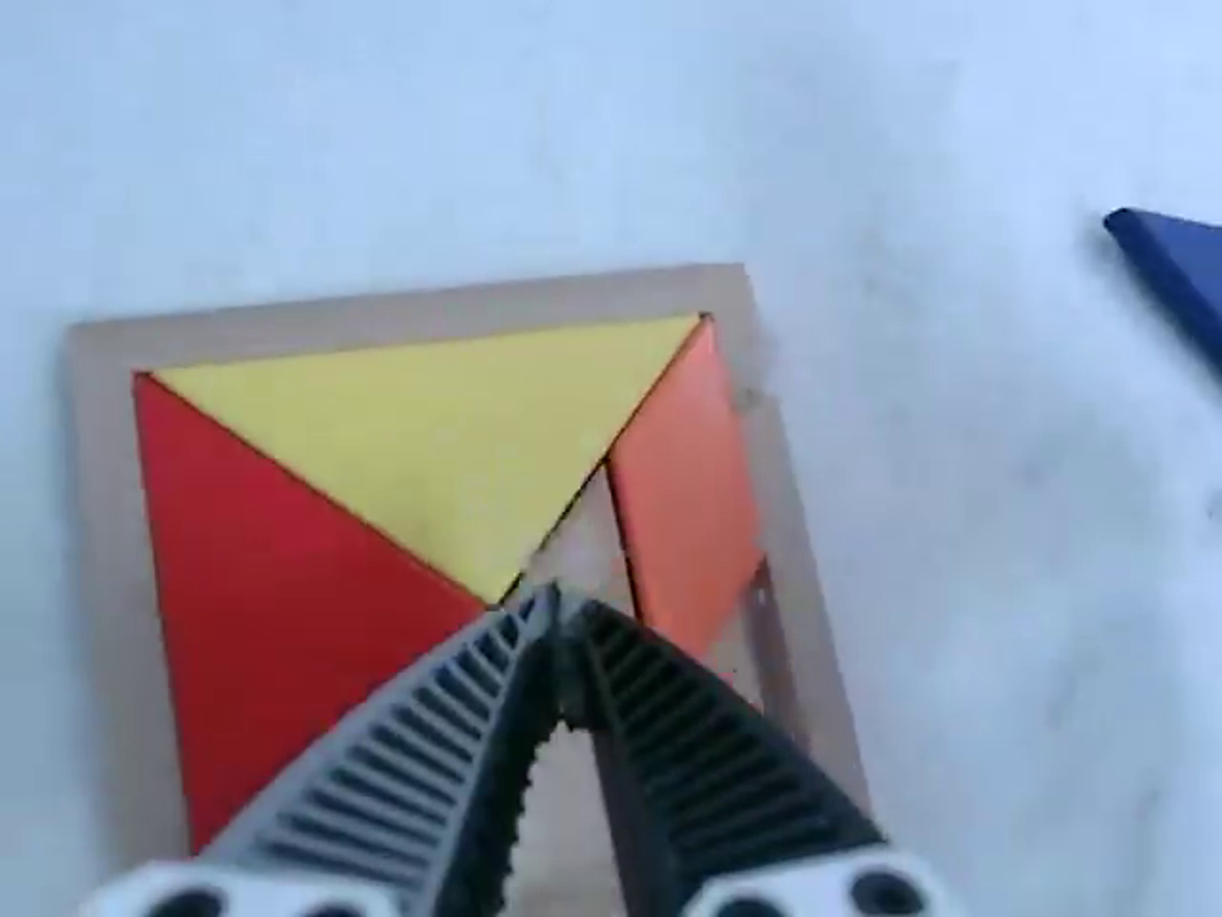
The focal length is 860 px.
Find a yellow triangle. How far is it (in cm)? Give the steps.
Position in the image: (430, 430)
Edge pixels: (425, 343), (450, 577)
Span in the image = sqrt((450 - 425)^2 + (577 - 343)^2) = 235 px
Physical span ≈ 4.0 cm
Distance from the camera = focal length * physical span / span in the image = 860 * 4.0 / 235 = 14.6 cm
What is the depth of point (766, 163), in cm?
18.0
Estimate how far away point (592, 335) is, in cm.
15.4
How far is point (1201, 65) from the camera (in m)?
0.21
